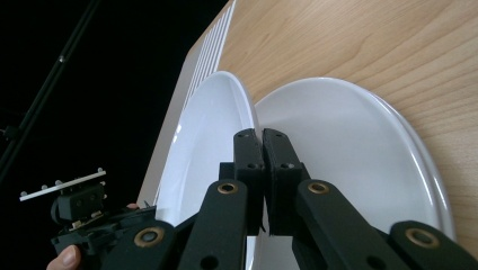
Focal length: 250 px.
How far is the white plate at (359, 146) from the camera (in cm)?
15.3
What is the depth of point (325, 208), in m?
0.061
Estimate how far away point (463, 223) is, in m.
0.098
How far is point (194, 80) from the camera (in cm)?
56.7
